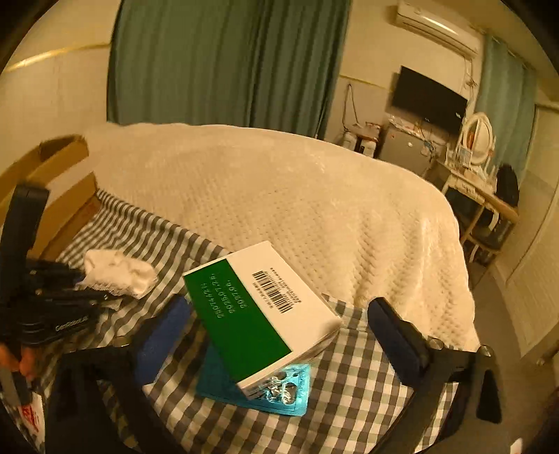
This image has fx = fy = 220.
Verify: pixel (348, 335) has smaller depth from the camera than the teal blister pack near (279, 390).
No

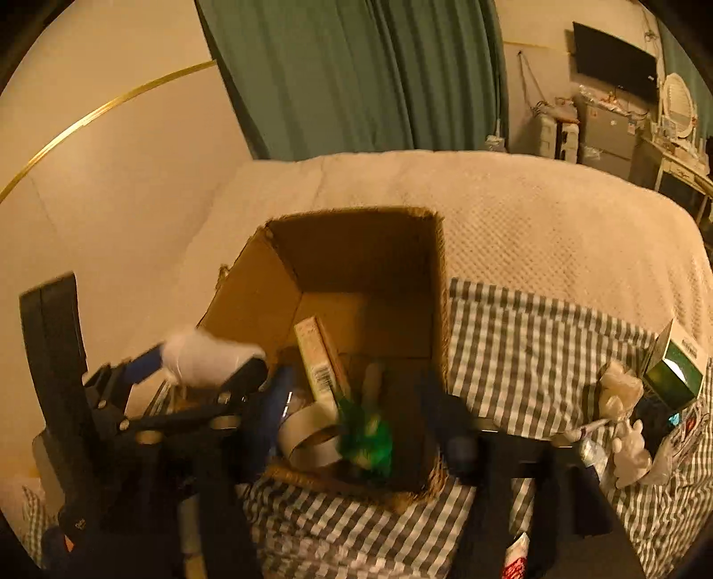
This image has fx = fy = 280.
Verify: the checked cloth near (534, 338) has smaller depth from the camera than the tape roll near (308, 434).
No

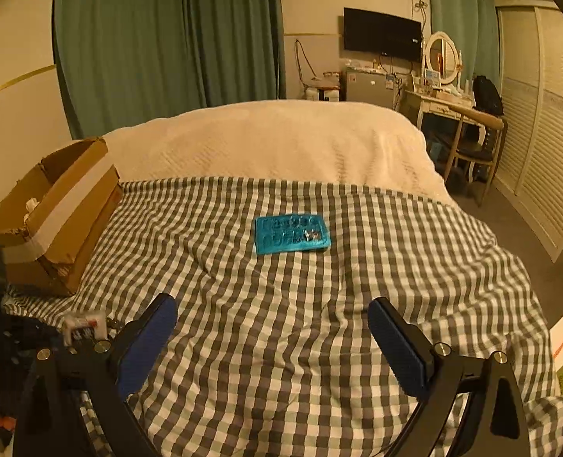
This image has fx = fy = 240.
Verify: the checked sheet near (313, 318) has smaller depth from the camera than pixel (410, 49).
Yes

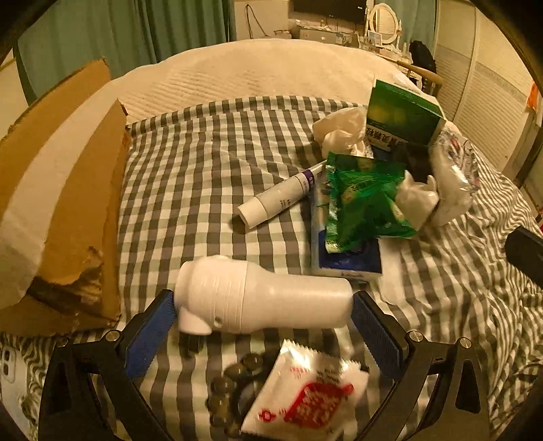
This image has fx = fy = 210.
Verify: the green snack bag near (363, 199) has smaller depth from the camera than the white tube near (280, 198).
Yes

